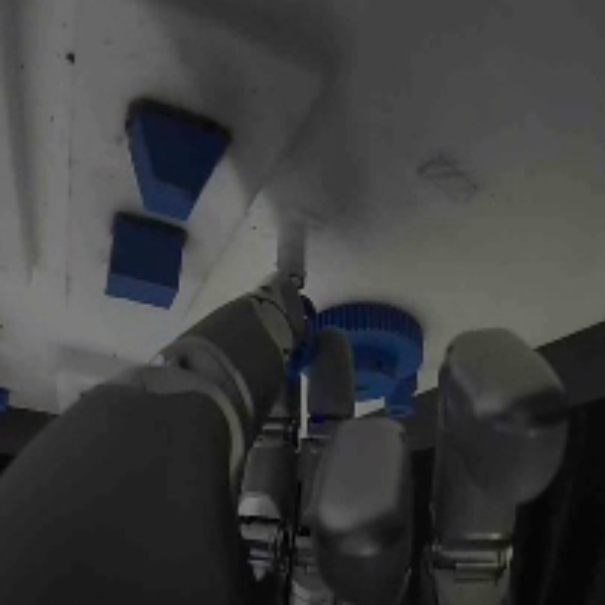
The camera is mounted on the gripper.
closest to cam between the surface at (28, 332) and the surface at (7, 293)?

surface at (7, 293)

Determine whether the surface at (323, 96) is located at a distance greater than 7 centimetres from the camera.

yes

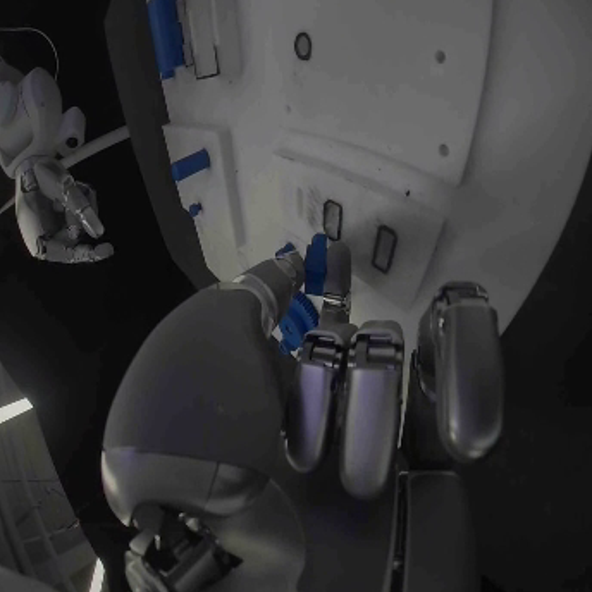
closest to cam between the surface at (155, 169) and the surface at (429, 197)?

surface at (429, 197)

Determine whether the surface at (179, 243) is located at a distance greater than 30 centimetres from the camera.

yes

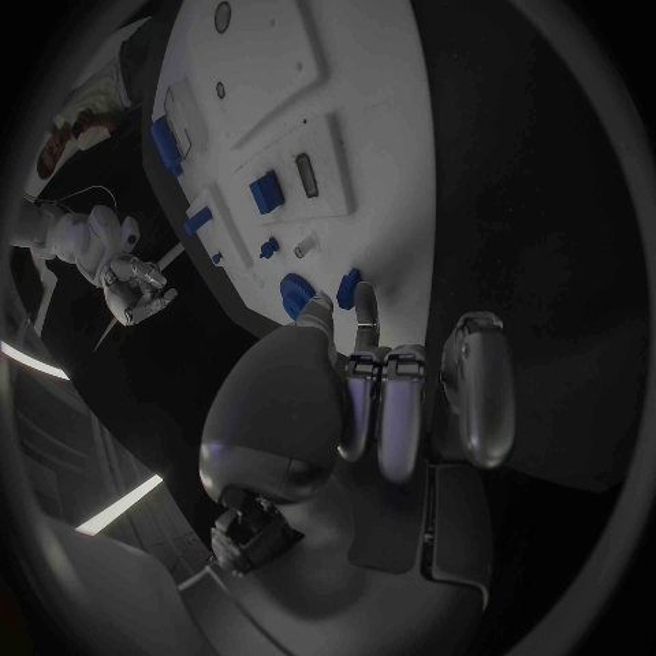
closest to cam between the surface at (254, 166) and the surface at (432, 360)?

surface at (254, 166)

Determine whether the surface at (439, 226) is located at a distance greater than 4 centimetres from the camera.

yes

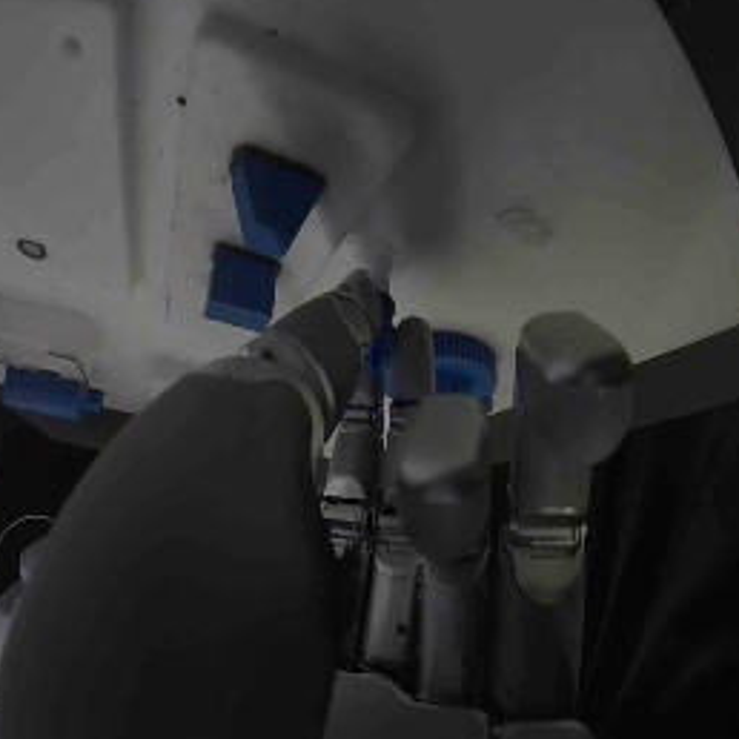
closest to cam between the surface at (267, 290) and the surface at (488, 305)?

surface at (267, 290)

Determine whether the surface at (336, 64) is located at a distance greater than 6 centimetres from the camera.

yes

